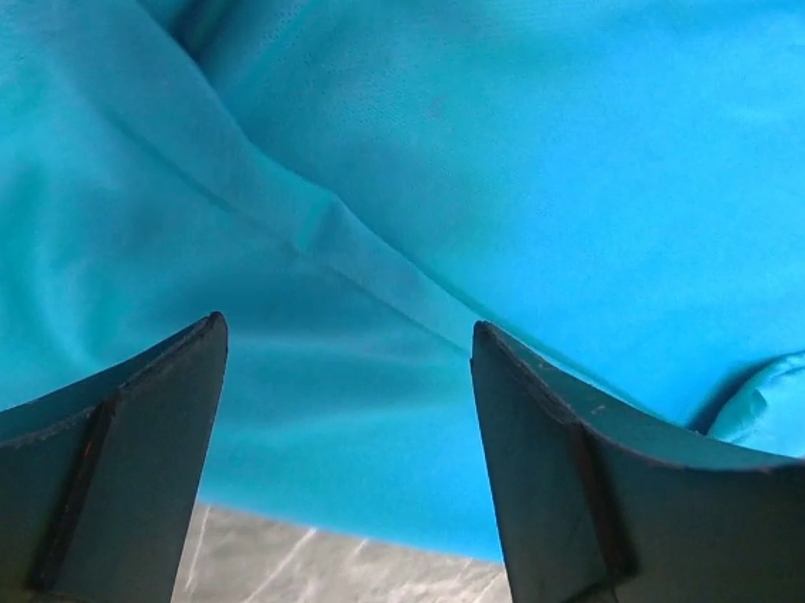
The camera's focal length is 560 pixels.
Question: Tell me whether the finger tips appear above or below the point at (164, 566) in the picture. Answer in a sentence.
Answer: The finger tips appear above the point at (164, 566) in the picture.

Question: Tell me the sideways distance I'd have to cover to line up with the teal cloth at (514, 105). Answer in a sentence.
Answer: To line the gripper up with the teal cloth at (514, 105), it needs to move 0.053 m right.

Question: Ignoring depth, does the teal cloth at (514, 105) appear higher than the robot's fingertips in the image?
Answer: Yes.

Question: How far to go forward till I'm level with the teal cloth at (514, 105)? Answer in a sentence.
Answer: The teal cloth at (514, 105) lies ahead of the gripper tips, along the gripper axis, by 0.077 m.

